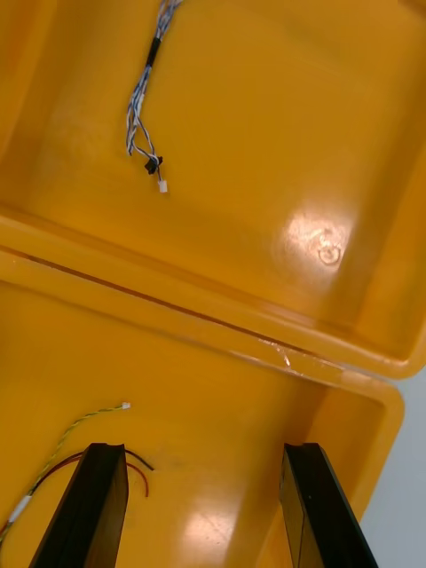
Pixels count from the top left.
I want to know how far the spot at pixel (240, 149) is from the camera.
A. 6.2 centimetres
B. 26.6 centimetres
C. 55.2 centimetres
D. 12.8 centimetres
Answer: B.
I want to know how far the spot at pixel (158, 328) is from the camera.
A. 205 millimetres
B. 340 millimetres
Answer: A.
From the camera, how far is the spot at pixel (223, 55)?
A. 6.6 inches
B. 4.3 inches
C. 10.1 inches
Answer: C.
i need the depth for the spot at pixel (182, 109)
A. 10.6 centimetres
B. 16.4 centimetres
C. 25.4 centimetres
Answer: C.
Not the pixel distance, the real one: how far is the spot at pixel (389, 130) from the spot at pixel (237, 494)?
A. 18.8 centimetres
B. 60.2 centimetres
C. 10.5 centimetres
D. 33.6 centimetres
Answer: D.
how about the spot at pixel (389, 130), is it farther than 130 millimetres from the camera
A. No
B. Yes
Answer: B.
